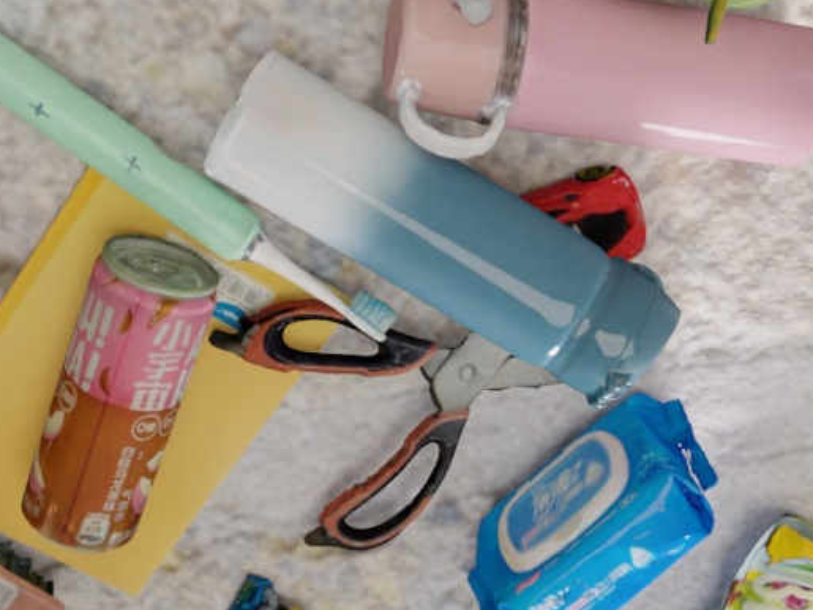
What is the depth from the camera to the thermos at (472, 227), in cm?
65.0
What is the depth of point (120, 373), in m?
0.655
